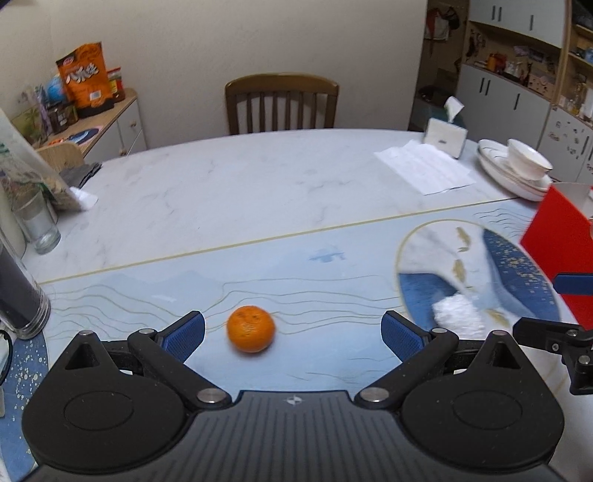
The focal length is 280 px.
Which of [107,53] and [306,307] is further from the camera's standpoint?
[107,53]

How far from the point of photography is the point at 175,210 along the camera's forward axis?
33.8 centimetres

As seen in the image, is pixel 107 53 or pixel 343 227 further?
pixel 107 53

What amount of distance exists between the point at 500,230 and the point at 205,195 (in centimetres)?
43.9

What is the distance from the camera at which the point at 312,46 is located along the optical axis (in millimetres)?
927

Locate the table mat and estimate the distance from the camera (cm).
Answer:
[296, 259], 28.4 cm

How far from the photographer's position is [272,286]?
259 millimetres

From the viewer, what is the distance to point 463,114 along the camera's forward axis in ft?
6.64

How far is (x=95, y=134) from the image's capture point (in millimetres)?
508

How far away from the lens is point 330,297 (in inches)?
9.89

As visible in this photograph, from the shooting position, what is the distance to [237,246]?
0.29 m

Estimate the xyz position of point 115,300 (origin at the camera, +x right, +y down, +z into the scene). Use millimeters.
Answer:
(-179, 53, 233)

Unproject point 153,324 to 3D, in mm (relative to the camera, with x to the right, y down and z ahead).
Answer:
(-125, 68, 220)

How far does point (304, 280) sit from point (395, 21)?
1310 mm

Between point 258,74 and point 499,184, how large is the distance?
36.08 inches

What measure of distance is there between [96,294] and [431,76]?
3.22m

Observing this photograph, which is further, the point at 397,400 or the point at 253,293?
the point at 253,293

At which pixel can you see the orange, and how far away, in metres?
(251, 328), 0.193 metres

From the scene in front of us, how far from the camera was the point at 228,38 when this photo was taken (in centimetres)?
81.9
